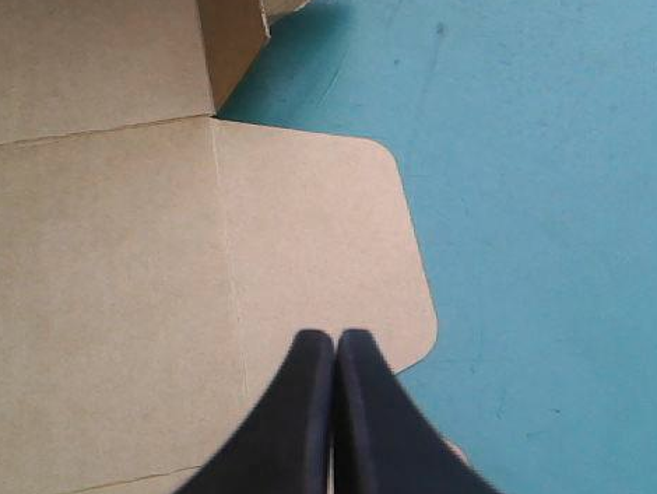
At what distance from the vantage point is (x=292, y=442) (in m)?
0.084

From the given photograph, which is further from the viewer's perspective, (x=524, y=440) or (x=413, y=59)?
(x=413, y=59)

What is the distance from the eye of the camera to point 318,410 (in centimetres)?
9.3

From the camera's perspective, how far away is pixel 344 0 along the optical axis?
1.376 ft

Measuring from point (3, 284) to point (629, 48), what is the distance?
379 mm

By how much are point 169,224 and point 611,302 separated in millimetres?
232

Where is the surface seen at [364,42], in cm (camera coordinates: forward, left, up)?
(40.9, -2.2, 12.3)

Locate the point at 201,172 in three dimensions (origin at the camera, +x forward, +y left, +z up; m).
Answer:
(0.373, 0.069, 0.040)

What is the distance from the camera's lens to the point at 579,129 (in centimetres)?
39.6

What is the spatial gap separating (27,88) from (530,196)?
11.24 inches

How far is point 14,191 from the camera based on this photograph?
362 mm

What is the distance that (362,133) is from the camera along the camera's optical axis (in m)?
0.388

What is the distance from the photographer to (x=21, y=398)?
0.329 meters

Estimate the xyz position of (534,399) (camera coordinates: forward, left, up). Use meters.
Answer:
(0.343, -0.100, -0.073)

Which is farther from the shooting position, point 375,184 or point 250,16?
point 375,184

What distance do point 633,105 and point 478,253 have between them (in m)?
0.137

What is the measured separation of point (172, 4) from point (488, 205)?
8.69 inches

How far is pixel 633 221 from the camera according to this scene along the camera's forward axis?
1.240 ft

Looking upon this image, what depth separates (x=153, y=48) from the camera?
397mm

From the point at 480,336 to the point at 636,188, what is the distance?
4.99 inches

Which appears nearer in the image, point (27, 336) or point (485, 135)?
point (27, 336)
